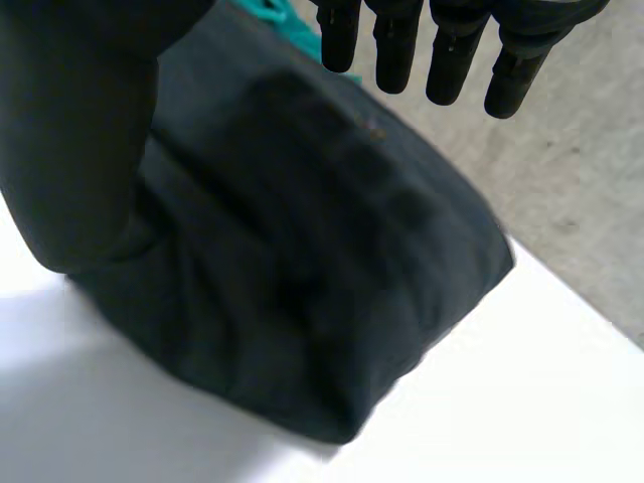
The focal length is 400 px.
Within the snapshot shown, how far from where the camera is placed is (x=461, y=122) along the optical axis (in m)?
0.72

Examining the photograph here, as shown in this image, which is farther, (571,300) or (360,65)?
(360,65)

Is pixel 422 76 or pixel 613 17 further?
pixel 422 76

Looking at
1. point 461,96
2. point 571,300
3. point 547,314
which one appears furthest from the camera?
point 461,96

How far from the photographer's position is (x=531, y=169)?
0.67m

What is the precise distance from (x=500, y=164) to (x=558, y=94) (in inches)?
5.42

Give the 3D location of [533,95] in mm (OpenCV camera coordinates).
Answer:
(359, -239, 655)

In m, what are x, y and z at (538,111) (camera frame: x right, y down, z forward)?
(0.366, -0.211, 0.653)

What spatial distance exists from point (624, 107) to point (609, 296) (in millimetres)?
291

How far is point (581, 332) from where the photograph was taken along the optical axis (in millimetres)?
443

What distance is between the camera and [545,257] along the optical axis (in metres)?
0.67

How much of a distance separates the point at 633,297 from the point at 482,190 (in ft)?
0.92

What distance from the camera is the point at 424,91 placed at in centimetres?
75.7

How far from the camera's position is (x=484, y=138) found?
27.69 inches

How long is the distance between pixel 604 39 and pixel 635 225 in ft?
0.94

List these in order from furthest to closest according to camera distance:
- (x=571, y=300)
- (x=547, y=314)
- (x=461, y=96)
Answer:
(x=461, y=96) → (x=571, y=300) → (x=547, y=314)

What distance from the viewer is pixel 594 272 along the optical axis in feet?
2.06

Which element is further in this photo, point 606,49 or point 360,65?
point 360,65

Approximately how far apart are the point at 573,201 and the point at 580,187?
24 mm

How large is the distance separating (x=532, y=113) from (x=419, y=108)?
20.0 centimetres

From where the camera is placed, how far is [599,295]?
62.7 cm

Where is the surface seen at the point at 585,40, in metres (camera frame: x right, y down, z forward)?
(0.415, -0.308, 0.611)

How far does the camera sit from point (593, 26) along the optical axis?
604 millimetres
